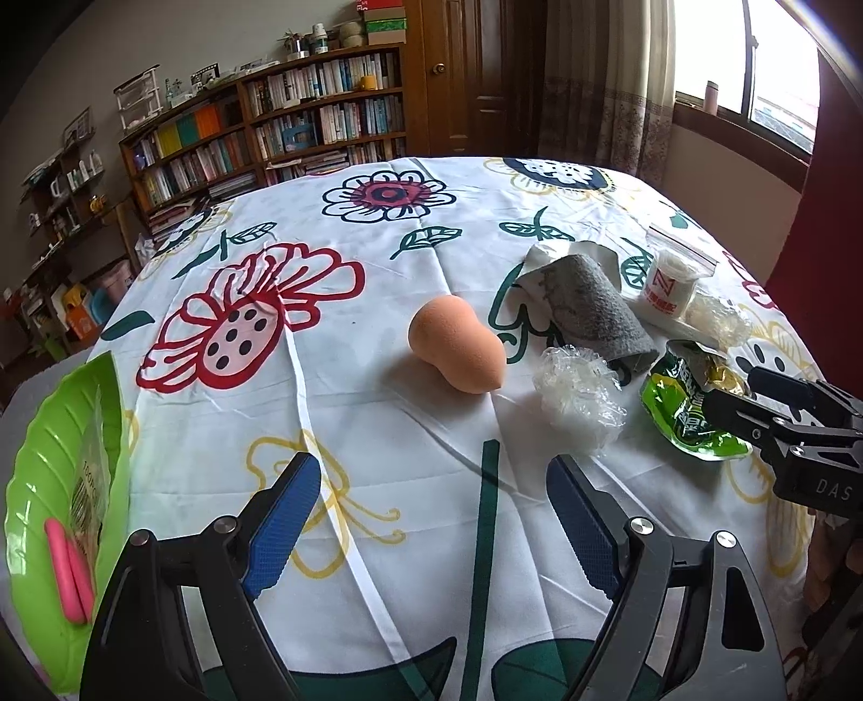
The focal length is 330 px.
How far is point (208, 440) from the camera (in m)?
0.155
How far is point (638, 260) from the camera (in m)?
0.252
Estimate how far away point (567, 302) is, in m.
0.182
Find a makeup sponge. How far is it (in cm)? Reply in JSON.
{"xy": [447, 337], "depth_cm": 15.9}
